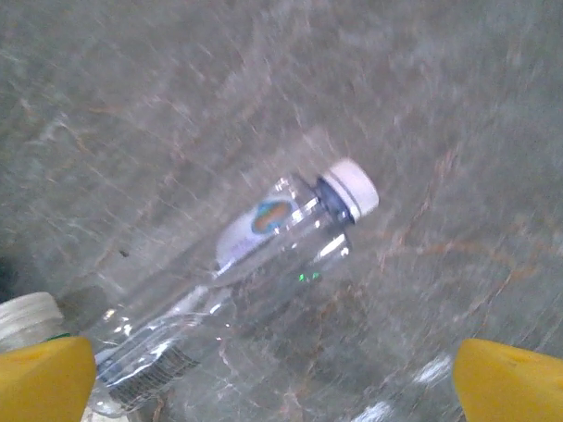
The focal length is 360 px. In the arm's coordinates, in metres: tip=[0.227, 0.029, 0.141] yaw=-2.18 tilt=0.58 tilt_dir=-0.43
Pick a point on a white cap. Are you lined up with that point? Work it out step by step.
White cap: pixel (346, 178)
Where the gripper would land: (298, 301)
Gap right in the image ≈ 0.028 m
Gap up in the image ≈ 0.068 m
Image right, in the arm's axes = (cos(yaw), sin(yaw)) = (cos(-2.18), sin(-2.18)) = (-0.572, -0.820)
Image up, in the arm's axes = (-sin(yaw), cos(yaw)) = (0.820, -0.572)
Move = gap right * image right + gap up * image up = 0.028 * (-0.572, -0.820) + 0.068 * (0.820, -0.572) = (0.040, -0.062) m
Goal = tip + move = (0.227, 0.029) + (0.040, -0.062) = (0.267, -0.033) m
Distance to move = sqrt(0.040^2 + (-0.062)^2) = 0.074 m
Lined up (within 0.02 m)? 0.074 >= 0.02, so no
